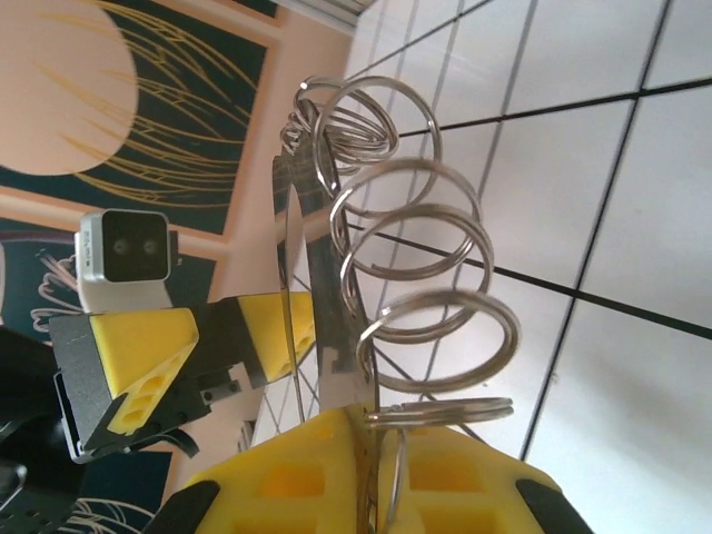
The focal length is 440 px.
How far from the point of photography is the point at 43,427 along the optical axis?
10.72 inches

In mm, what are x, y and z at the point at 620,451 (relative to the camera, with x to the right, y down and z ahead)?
(113, 76, 185)

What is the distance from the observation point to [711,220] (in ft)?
0.561

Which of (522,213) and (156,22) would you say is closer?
(522,213)

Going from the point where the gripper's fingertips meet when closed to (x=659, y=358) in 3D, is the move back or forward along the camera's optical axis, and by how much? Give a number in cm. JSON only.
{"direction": "forward", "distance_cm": 8.6}

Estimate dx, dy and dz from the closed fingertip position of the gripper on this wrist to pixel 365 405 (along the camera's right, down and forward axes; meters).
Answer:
(0.000, -0.006, 0.001)

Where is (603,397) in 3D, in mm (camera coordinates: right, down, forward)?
(112, 57, 197)

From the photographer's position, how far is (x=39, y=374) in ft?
0.852

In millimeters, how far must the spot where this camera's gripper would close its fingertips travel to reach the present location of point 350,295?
31

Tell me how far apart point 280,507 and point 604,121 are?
0.794 ft

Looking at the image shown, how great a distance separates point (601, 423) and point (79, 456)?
233mm

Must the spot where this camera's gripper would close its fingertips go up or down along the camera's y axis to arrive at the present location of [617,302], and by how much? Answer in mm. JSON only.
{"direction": "up", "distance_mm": 20}

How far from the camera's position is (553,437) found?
0.216 m

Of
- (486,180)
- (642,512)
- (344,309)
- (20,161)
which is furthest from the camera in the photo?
(20,161)

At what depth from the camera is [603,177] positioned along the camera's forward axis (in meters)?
0.219

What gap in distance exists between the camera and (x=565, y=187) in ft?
0.785

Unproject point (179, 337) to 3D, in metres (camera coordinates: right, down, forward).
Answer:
(-0.073, 0.027, 0.181)

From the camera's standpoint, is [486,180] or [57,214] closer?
[486,180]

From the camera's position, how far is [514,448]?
0.776 ft

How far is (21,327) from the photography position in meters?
0.646

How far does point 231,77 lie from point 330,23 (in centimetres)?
18.4

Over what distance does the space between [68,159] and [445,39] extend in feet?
1.808

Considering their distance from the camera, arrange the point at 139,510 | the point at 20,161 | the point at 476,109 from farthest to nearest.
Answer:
the point at 139,510 > the point at 20,161 > the point at 476,109

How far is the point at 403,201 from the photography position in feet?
1.334

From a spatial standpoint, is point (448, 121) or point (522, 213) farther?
point (448, 121)

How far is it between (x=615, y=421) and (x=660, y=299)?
0.183ft
